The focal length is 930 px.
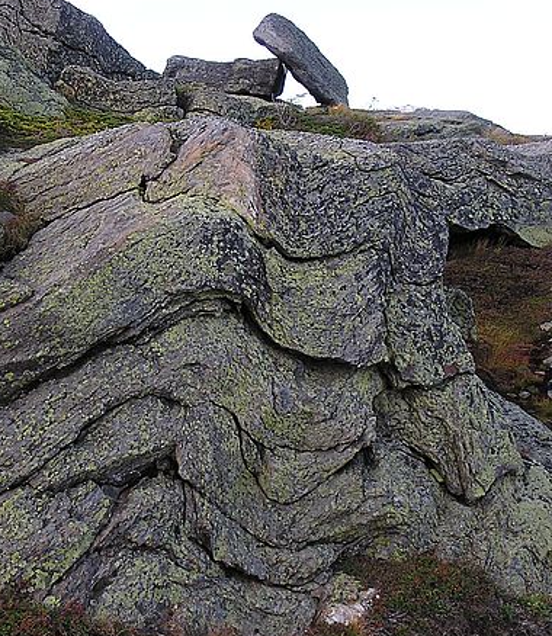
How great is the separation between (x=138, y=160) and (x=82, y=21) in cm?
2173

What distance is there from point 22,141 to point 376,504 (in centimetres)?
1350

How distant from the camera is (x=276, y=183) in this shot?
1754 centimetres

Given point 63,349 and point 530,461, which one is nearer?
point 63,349

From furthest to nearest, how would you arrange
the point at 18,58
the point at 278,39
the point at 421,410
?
the point at 278,39, the point at 18,58, the point at 421,410

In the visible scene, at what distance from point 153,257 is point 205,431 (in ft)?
9.80

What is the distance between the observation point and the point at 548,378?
24.2 m

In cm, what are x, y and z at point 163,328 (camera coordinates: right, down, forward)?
(-186, 18, 1543)

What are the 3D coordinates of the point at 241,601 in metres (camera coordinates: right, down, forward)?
(-0.55, 4.61, 15.07)

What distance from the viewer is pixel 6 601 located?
13104mm

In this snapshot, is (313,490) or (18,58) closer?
(313,490)

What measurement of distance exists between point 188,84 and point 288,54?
8221 millimetres

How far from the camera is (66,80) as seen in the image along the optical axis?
3399cm

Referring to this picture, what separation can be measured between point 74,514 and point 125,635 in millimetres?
1952

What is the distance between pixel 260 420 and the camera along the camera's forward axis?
1594 cm

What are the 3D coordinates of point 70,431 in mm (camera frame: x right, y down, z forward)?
(-3145, 1745, 14278)

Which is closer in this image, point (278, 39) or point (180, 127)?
point (180, 127)

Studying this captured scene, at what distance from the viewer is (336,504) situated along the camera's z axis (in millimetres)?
16320

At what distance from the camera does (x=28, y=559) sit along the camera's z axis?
44.4 feet

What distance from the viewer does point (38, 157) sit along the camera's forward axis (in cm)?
1963

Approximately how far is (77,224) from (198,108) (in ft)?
58.7

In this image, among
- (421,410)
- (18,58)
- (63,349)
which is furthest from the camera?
(18,58)

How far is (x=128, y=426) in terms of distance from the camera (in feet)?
48.4
